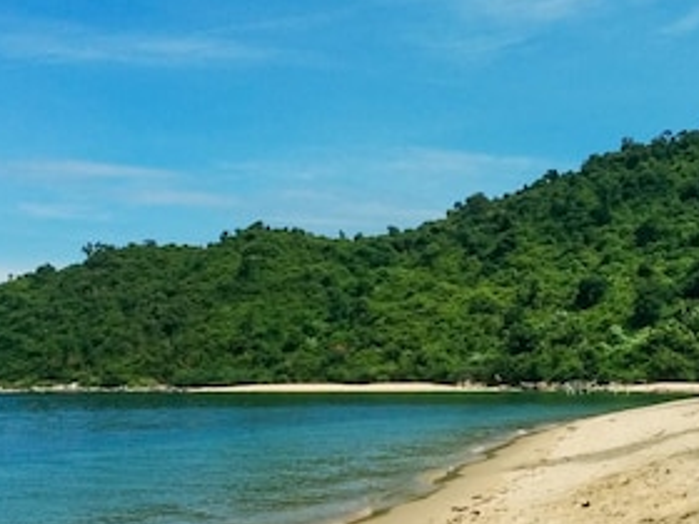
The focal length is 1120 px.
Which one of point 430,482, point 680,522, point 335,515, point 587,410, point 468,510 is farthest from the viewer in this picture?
point 587,410

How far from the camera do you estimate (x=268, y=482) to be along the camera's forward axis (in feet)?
92.6

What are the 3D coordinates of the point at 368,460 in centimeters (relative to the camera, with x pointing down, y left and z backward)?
(585, -57, -3311)

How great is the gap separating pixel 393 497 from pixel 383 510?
2.07 meters

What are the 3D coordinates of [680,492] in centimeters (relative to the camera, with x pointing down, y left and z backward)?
(273, -391, -1313)

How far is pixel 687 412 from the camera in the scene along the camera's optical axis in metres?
35.5

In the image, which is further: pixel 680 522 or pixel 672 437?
pixel 672 437

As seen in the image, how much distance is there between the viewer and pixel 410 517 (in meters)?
19.3

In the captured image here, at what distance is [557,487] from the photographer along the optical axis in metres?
18.6

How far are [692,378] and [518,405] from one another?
1800 cm

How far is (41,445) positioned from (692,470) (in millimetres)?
38722

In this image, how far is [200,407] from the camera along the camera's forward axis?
253ft

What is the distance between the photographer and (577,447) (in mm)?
28279

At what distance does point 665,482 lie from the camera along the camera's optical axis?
14.6 meters

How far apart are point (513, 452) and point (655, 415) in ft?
25.2

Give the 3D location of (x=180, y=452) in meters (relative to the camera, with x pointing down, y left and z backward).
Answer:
(6.72, 5.91, -39.79)

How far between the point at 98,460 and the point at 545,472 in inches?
824

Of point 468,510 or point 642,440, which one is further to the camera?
point 642,440

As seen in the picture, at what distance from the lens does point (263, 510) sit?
901 inches

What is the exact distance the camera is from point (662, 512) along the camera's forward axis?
1214 centimetres

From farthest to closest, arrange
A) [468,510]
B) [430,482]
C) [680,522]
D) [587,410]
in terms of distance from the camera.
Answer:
[587,410]
[430,482]
[468,510]
[680,522]

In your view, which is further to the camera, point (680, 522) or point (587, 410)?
point (587, 410)

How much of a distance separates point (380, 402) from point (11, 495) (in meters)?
51.1
